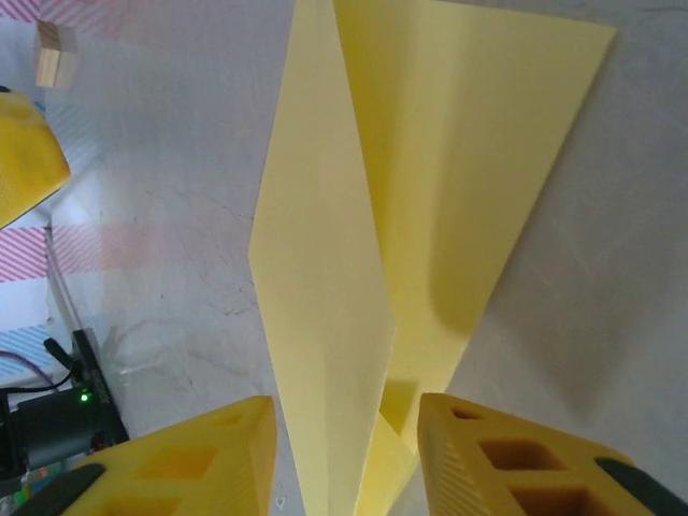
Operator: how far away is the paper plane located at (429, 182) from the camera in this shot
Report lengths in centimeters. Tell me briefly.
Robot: Roughly 10.1 cm.
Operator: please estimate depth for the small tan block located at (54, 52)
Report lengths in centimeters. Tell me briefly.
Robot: About 38.1 cm from the camera.
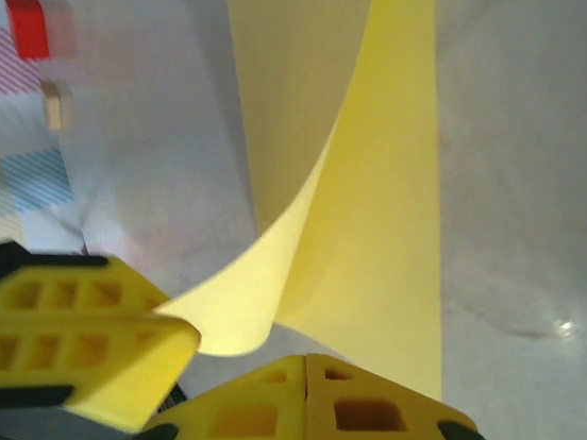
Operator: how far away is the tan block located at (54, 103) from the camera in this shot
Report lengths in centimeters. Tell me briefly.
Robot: Roughly 50.7 cm.
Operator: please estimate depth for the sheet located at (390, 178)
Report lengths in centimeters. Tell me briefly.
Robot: About 12.6 cm from the camera.
